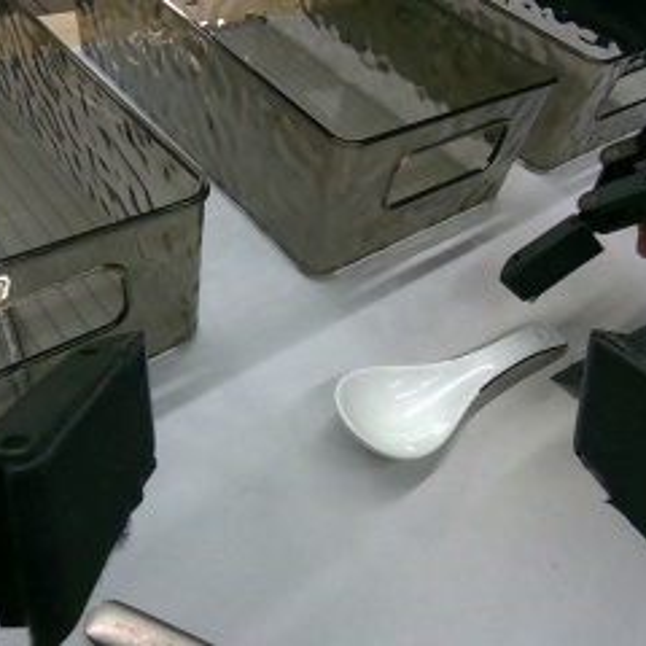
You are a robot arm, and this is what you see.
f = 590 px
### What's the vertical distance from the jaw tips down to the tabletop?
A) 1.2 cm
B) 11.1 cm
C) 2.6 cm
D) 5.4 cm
B

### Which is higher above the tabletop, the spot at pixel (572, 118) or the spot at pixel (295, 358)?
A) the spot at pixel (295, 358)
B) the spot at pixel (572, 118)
B

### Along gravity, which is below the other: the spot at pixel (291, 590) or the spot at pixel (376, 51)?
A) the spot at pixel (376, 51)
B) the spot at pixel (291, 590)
B

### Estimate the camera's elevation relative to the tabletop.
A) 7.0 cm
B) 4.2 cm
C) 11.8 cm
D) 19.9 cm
D

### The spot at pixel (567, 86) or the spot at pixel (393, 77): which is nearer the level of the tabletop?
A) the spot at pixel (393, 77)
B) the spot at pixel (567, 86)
A

